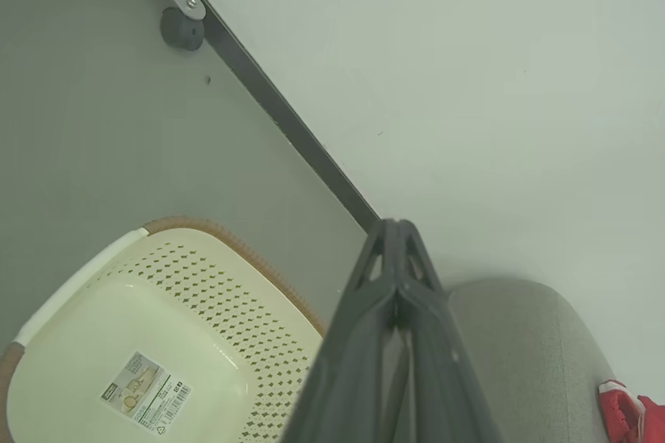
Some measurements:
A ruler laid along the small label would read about 0.081 metres.
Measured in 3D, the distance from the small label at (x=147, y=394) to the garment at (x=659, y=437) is 0.673 metres.
